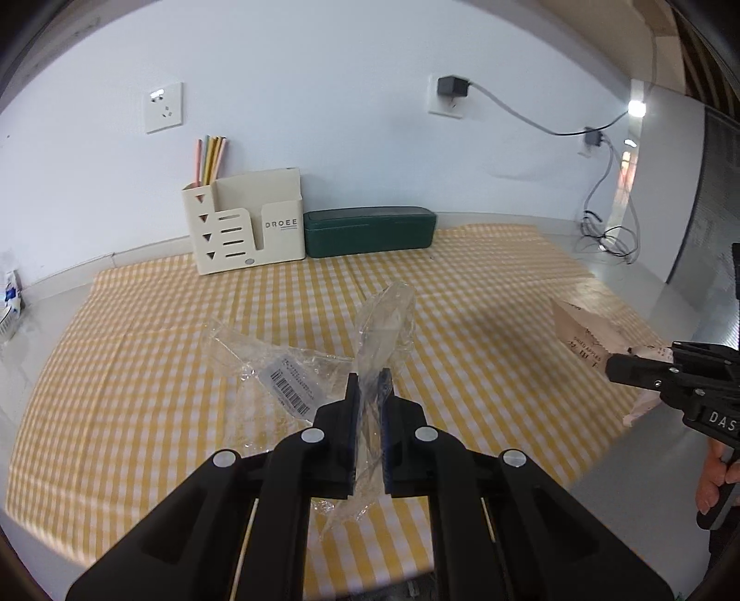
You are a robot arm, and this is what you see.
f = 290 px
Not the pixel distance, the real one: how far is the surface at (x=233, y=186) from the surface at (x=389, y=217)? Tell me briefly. 30.1 cm
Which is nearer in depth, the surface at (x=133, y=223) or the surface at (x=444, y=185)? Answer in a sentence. The surface at (x=133, y=223) is closer to the camera.
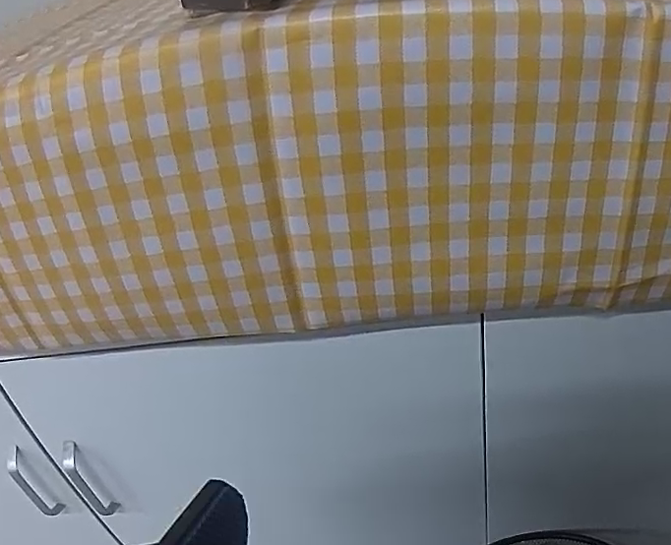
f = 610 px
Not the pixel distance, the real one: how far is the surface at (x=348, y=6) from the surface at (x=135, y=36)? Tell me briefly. 12.3 cm
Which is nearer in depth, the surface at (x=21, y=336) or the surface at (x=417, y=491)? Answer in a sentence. The surface at (x=21, y=336) is closer to the camera.
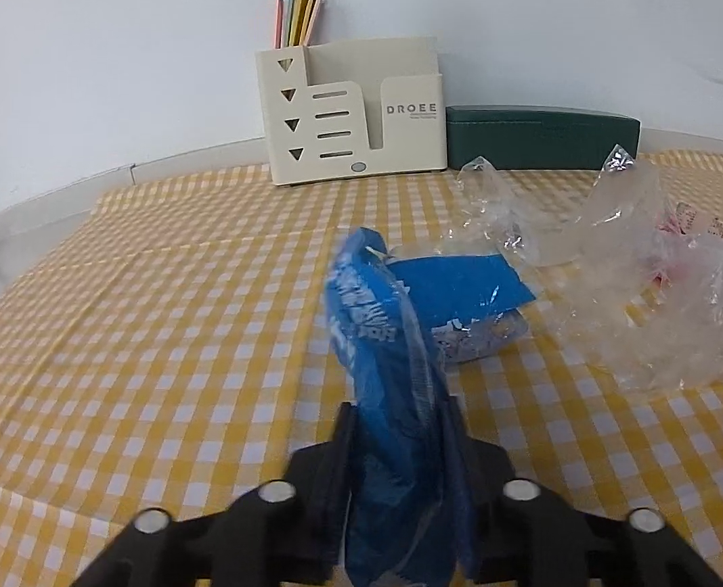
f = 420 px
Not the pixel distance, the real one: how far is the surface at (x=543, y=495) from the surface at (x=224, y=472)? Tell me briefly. 13.2 cm
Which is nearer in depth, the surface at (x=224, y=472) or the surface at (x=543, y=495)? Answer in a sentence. The surface at (x=543, y=495) is closer to the camera.
